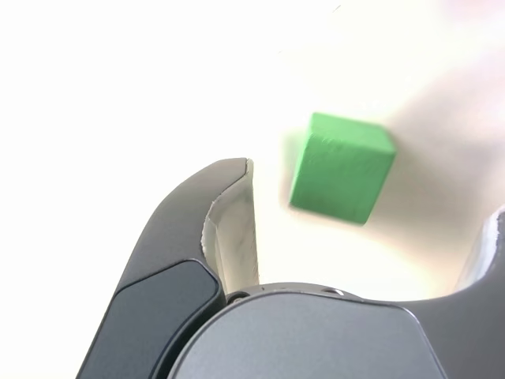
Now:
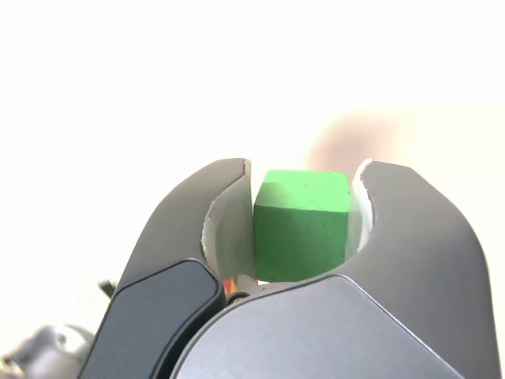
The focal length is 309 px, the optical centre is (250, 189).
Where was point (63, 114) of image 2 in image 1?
[70, 245]
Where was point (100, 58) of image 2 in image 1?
[85, 193]
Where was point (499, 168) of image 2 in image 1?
out of view
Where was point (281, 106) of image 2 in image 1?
[281, 214]
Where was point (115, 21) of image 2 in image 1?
[88, 159]
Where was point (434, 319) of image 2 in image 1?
out of view
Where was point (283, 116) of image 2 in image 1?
[287, 223]
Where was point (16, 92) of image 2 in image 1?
[27, 232]
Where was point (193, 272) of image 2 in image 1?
on the gripper
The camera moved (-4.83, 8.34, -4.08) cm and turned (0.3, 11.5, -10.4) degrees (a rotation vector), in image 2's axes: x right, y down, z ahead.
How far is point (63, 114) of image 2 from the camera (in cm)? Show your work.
Same point in image 1: (70, 245)
Lens distortion: small
Without the rotation = (70, 245) rotated by (-0.3, -11.5, 10.4) degrees = (-35, 211)
Shift in x = -35 - 63 = -98 px
Pixels from centre = -35 - 250 = -285 px
Depth = (focal length * move right - pixels from centre * move ahead) / shift = (309 * (-4.83) - (-285) * (-4.08)) / (-98) = (-1492.47 - 1162.8) / (-98) = -2655.27 / (-98) = 27.1 cm
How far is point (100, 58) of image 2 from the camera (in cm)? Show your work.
Same point in image 1: (85, 193)
Lens distortion: small
Without the rotation = (85, 193) rotated by (-0.3, -11.5, 10.4) degrees = (-3, 155)
Shift in x = -3 - 100 = -103 px
Pixels from centre = -3 - 250 = -253 px
Depth = (focal length * move right - pixels from centre * move ahead) / shift = (309 * (-4.83) - (-253) * (-4.08)) / (-103) = (-1492.47 - 1032.24) / (-103) = -2524.71 / (-103) = 24.5 cm
